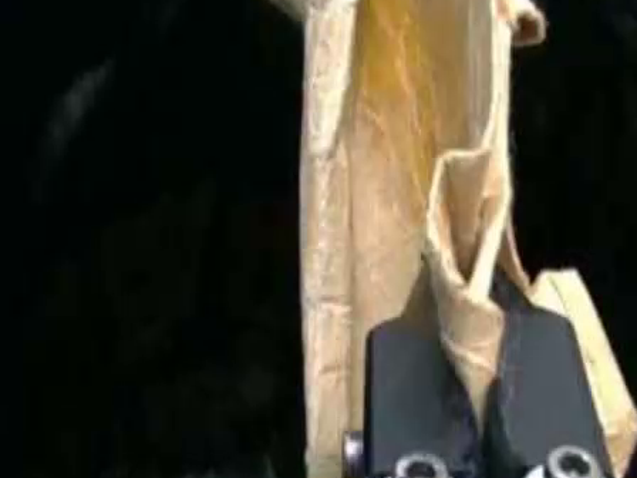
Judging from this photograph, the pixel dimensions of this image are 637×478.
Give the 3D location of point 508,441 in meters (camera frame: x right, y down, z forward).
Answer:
(0.027, 0.022, 0.096)

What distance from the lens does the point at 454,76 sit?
128 millimetres

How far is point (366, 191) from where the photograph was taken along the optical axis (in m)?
0.135

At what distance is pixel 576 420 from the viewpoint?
9.8cm

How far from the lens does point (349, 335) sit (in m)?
0.126

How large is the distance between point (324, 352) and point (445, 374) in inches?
0.95

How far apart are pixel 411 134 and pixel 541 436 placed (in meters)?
0.056

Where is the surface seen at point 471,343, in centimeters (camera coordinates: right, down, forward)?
(2.4, 1.2, 10.7)

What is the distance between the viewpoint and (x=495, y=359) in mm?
108

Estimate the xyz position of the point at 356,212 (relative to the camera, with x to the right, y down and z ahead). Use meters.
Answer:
(0.007, -0.004, 0.135)

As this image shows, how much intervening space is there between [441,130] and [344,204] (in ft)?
0.070

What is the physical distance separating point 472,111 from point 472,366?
0.118 feet

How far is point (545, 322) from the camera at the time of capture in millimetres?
114

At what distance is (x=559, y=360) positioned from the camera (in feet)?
0.353

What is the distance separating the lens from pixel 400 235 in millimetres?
133

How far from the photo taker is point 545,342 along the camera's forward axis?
4.37 inches
